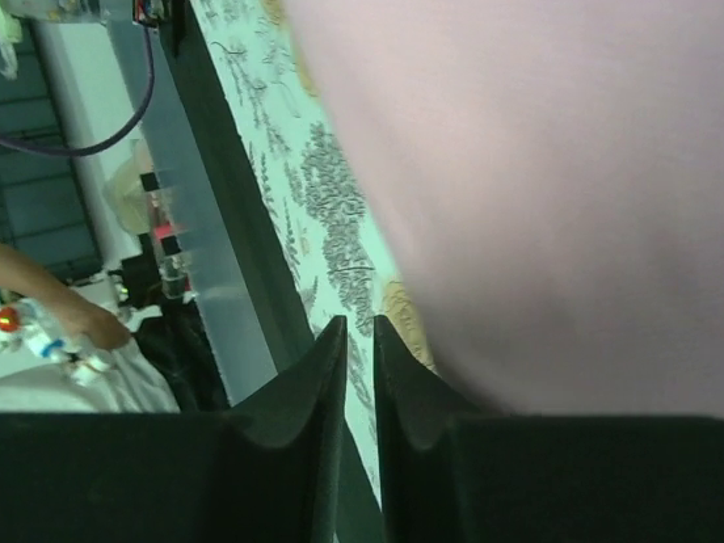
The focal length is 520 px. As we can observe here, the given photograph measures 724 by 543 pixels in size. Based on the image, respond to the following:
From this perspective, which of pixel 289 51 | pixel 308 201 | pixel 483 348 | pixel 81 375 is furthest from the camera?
pixel 81 375

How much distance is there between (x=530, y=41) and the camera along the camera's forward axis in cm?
9.6

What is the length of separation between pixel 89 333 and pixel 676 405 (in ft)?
3.41

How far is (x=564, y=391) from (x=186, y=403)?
102.0cm

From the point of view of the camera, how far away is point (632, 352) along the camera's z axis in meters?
0.10

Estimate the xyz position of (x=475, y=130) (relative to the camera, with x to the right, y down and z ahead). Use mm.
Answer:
(26, -32, 117)

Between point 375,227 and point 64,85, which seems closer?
point 375,227

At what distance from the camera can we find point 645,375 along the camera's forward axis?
0.310ft

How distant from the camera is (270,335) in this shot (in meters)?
0.37

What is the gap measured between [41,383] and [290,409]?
101.9 cm

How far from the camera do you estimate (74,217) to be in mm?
2137

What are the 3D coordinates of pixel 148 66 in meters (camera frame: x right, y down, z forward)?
(-0.198, -0.191, 0.472)

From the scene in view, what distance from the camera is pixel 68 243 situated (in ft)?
6.90

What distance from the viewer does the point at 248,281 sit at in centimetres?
38.4

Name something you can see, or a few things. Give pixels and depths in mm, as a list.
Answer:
- pink t-shirt [560,150]: 97 mm

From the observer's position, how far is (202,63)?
326 mm

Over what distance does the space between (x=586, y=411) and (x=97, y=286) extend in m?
1.11

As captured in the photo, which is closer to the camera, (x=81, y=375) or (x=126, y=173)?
(x=81, y=375)
